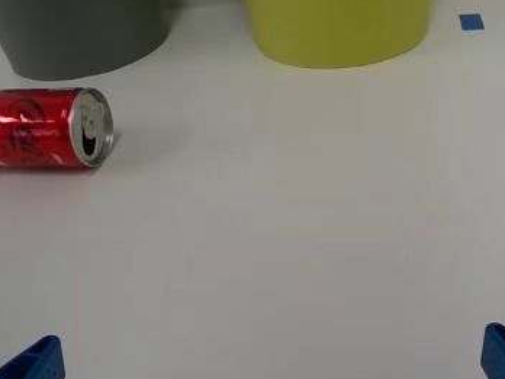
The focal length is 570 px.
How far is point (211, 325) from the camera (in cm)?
26.5
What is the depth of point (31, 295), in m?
0.295
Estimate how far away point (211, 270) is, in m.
0.294
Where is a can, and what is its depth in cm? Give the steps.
Location: (25, 127)
Edge pixels: (26, 89), (26, 169)
Apparent span = 169 − 89 = 80 px
Real span ≈ 5.3 cm
Distance = focal length × real span ÷ apparent span = 570 × 5.3 ÷ 80 = 37.8 cm
